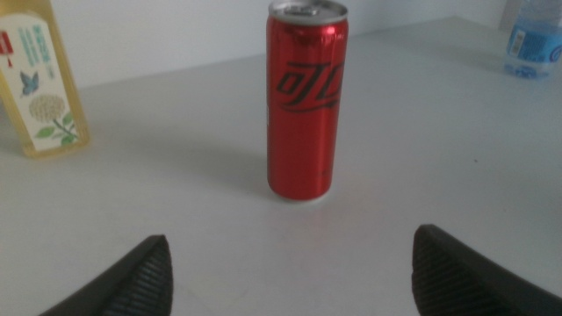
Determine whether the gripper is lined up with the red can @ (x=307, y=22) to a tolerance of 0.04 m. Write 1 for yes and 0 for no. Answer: 0
